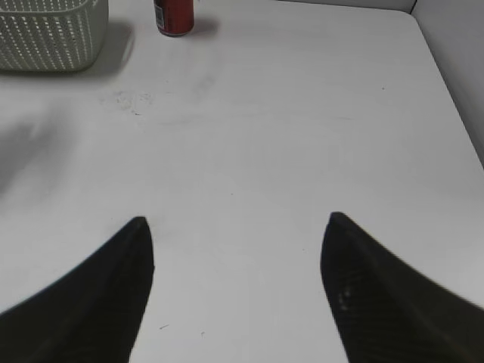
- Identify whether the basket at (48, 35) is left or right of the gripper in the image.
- left
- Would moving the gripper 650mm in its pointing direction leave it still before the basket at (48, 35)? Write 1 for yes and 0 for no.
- 0
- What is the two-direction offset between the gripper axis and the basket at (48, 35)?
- 171mm to the left and 41mm up
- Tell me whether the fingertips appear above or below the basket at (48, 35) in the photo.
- below
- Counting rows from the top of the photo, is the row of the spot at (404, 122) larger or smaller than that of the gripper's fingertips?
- smaller
